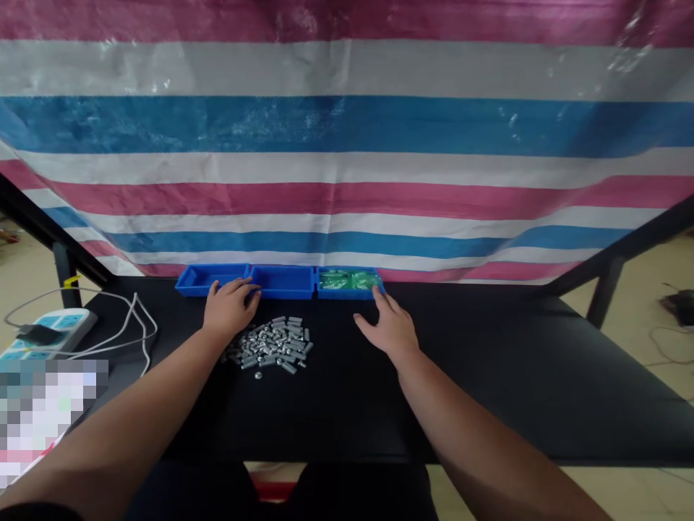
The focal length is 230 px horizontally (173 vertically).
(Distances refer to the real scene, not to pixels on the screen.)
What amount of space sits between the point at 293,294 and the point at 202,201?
29.1cm

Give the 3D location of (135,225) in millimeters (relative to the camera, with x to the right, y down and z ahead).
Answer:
(-393, -87, 359)

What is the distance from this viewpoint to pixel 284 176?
0.327 metres

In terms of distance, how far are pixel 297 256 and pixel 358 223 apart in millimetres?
172

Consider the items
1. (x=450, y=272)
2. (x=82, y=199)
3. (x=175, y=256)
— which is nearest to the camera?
(x=82, y=199)

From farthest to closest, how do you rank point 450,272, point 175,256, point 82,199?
point 450,272 → point 175,256 → point 82,199

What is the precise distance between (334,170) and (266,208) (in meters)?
0.140

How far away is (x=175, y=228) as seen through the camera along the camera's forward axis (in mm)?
379

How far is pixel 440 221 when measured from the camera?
0.451 metres

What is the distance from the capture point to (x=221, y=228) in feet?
1.308

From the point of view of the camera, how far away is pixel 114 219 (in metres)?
0.342

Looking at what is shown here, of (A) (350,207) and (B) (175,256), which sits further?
(B) (175,256)

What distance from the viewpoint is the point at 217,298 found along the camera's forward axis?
0.393 metres

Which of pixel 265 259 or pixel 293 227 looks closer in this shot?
pixel 293 227

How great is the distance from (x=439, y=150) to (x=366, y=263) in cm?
30.3

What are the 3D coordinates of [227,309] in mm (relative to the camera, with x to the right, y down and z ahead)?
(-212, 116, 370)

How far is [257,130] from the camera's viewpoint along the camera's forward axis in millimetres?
275

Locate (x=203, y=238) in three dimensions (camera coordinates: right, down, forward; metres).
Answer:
(-0.294, -0.060, 0.421)

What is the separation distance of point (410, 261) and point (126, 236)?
24.47 inches

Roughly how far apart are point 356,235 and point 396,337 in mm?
258

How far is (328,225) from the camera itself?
1.417 feet

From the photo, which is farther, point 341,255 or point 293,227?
point 341,255

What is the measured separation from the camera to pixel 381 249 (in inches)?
20.25
